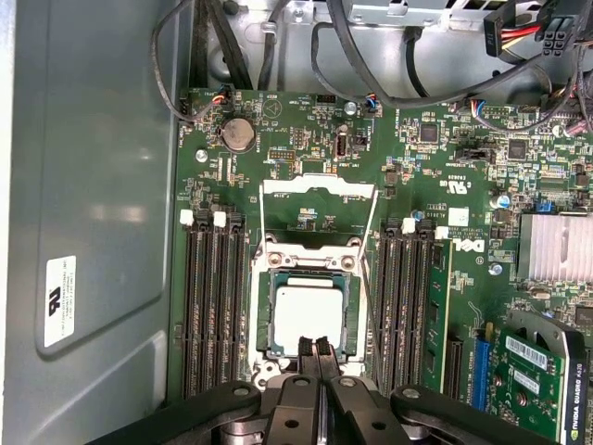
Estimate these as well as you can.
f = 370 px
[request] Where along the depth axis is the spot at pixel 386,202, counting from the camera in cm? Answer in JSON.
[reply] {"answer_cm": 24.1}
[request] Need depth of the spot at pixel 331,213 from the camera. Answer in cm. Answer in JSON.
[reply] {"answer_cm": 24.1}
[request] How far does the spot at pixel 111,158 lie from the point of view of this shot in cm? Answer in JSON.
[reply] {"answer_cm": 16.3}
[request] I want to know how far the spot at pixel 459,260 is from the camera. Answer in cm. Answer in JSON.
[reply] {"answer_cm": 24.2}
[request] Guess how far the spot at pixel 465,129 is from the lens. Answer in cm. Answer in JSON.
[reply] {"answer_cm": 24.0}
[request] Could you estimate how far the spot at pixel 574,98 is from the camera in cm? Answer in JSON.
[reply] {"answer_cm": 23.4}
